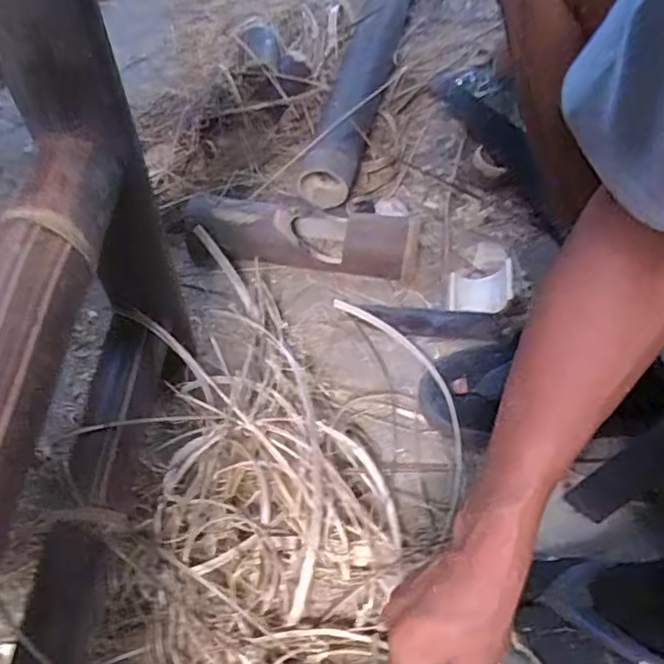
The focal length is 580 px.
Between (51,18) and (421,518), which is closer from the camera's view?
(51,18)

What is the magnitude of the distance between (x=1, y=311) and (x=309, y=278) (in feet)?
1.628

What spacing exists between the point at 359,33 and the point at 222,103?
25.3 cm

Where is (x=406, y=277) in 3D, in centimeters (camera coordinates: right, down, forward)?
(8.7, -6.5, 75.9)

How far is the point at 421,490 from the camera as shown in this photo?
0.629m

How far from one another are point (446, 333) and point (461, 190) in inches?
9.49

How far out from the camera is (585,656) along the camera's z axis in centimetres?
51.8

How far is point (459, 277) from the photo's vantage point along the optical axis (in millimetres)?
782

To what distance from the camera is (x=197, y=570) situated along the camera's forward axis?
20.42 inches

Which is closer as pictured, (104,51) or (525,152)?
(104,51)

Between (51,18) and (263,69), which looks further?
(263,69)

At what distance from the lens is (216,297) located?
75.9 centimetres

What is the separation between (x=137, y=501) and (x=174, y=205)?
0.410 metres

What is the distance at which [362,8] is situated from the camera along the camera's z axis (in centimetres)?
95.7

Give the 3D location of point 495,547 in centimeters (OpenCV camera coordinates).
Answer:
(10.5, 14.5, 39.3)

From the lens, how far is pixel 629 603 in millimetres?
528

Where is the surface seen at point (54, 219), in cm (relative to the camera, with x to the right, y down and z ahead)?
(-17.9, -7.2, 35.7)

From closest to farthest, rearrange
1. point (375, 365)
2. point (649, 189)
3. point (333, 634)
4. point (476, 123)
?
point (649, 189), point (333, 634), point (375, 365), point (476, 123)

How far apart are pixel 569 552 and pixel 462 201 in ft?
1.576

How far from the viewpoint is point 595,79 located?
1.122ft

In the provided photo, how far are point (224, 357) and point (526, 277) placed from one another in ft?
1.288

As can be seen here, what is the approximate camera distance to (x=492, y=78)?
0.954 meters

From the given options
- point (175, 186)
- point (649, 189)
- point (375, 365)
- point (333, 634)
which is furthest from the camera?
point (175, 186)
